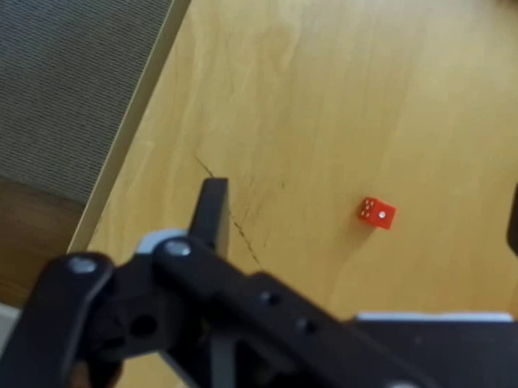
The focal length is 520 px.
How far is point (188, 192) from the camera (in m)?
0.300
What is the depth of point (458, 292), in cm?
34.4
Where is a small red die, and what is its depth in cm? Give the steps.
Position in the image: (378, 214)
Edge pixels: (360, 206), (393, 220)
Apparent size = √((393 − 360)² + (220 − 206)²) = 36 px
True size ≈ 2.2 cm
Distance from the camera = focal length × true size / apparent size = 520 × 2.2 / 36 = 31.8 cm
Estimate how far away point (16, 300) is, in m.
1.015
